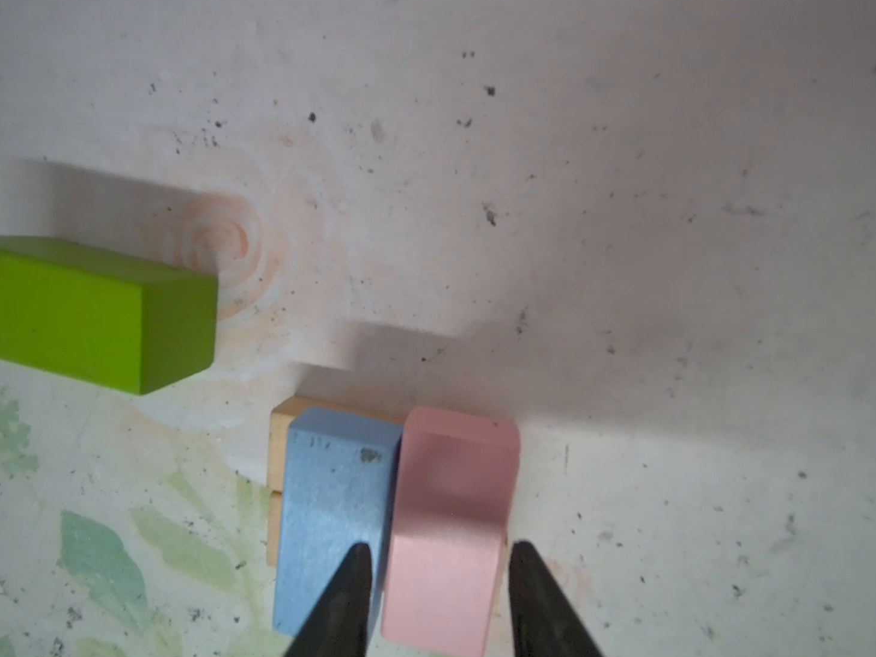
After the green brick at 85,312 and the light blue brick at 341,447 trade places, the light blue brick at 341,447 ends up on which side of where it started in the image, right or left?
Answer: left
If the robot finishes with the green brick at 85,312 and moves on to the light blue brick at 341,447, is its sideways motion in the image to the left or right?
Answer: right
